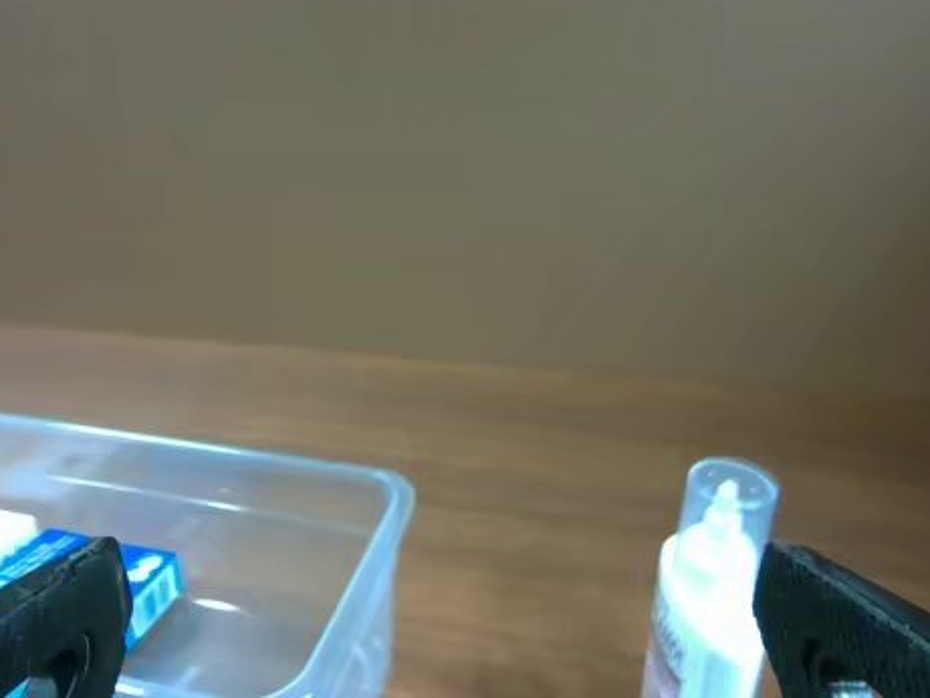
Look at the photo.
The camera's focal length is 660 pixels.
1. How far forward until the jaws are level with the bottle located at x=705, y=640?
92 millimetres
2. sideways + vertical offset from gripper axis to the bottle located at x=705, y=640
right 86 millimetres and down 122 millimetres
